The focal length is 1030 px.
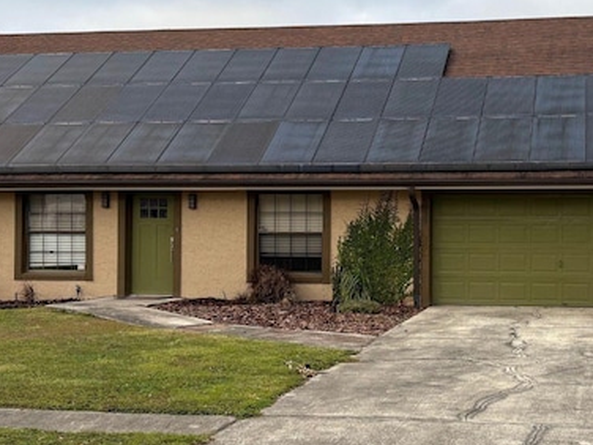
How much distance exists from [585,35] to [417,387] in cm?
1501

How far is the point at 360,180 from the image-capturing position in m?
18.4

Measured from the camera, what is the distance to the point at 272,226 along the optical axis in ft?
65.2

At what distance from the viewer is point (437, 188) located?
1846cm

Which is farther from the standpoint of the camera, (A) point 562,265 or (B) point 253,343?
(A) point 562,265

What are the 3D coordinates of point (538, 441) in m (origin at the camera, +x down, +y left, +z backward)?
(1.65, -1.83, -7.73)

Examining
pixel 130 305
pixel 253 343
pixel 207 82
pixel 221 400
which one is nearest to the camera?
pixel 221 400

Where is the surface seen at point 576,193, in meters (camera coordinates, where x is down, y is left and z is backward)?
(-0.52, -5.01, -18.50)

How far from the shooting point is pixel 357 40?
24.4 m

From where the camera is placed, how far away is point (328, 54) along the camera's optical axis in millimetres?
23188

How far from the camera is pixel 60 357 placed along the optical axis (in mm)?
12086

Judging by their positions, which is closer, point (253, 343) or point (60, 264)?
point (253, 343)

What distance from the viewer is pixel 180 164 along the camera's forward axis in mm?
19437

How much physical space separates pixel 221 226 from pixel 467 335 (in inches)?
272

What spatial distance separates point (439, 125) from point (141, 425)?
40.6 ft

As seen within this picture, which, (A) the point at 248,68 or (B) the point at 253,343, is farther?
(A) the point at 248,68

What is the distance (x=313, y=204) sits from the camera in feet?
64.4

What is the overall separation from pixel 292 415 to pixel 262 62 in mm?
15407

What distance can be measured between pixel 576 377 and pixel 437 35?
1455cm

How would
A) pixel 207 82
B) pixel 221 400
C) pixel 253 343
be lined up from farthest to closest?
pixel 207 82, pixel 253 343, pixel 221 400

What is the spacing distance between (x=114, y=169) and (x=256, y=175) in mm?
2808

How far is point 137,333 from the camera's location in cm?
1438

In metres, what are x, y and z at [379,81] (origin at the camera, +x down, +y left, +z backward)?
(-2.95, -1.73, -21.67)
